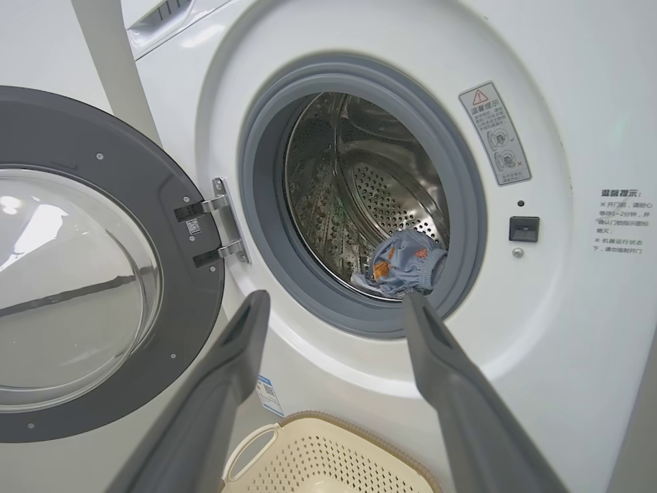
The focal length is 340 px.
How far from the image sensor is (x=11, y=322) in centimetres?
36.0

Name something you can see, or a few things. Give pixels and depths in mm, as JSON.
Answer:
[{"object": "clothes", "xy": [402, 263], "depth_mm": 448}]

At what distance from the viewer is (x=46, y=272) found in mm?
369

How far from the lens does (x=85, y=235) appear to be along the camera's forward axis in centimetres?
38.1

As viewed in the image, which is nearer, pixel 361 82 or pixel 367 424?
pixel 361 82

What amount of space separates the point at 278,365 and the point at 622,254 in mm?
478

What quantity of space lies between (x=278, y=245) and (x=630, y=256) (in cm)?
37.9

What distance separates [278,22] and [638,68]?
0.281 meters

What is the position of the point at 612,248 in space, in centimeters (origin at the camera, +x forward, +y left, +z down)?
(22.4, -19.4, 0.2)

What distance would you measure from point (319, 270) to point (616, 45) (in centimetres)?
40.7

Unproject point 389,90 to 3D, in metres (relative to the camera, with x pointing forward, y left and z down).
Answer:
(0.283, -0.053, -0.133)

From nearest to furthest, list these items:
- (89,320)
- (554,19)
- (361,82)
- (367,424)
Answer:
(554,19) → (361,82) → (89,320) → (367,424)

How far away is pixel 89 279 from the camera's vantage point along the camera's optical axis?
0.394 m

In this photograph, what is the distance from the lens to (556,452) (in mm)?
311

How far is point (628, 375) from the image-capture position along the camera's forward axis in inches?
9.75

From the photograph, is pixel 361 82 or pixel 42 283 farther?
pixel 42 283

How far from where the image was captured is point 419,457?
428mm

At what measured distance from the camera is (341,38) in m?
0.287
